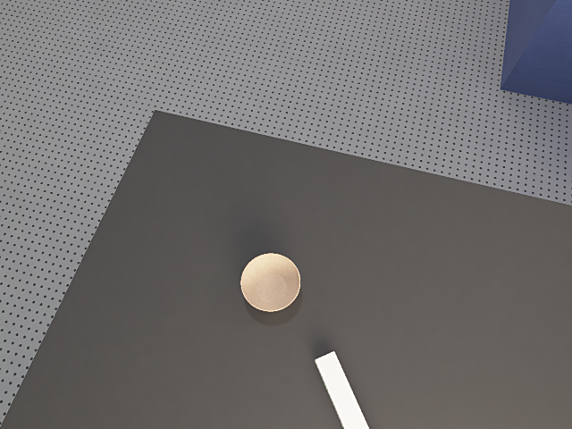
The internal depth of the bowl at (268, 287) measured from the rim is 3.5 centimetres.
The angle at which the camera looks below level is 66°.
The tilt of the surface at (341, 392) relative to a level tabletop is 0°.
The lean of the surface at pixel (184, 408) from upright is 90°.
